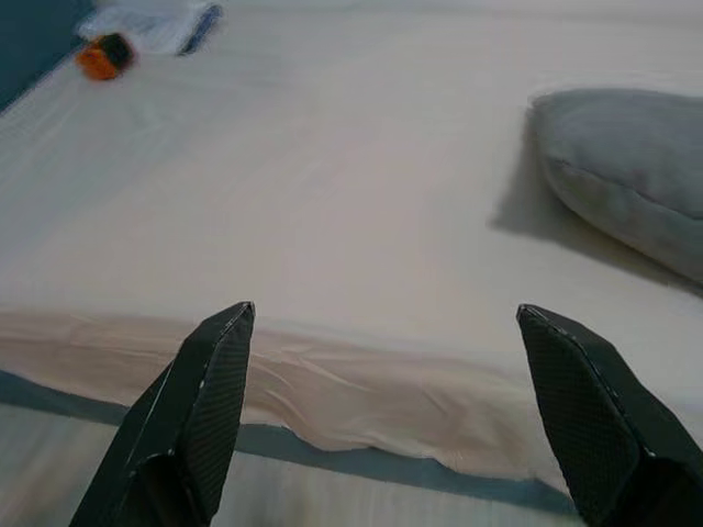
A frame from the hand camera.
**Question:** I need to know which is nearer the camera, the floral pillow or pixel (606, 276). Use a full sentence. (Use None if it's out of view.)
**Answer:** None

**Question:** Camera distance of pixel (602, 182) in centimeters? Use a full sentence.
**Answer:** The depth of pixel (602, 182) is 37.6 centimeters.

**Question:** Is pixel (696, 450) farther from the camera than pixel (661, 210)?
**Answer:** No

